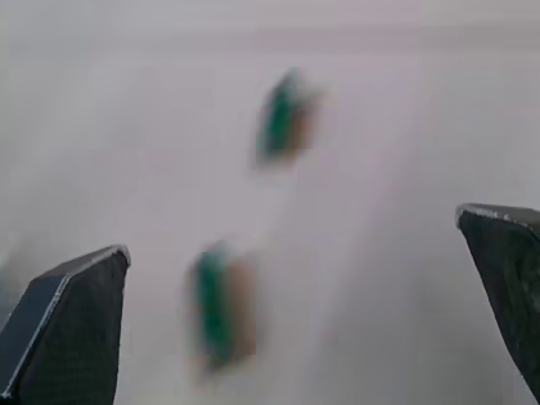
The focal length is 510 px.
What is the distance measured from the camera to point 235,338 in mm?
198

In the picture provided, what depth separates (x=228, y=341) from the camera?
0.198 metres

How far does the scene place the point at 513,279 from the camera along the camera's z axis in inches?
3.30

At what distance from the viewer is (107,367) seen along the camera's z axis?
0.085m

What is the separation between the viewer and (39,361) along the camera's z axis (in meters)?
0.064

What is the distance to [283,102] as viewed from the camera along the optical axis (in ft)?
0.914
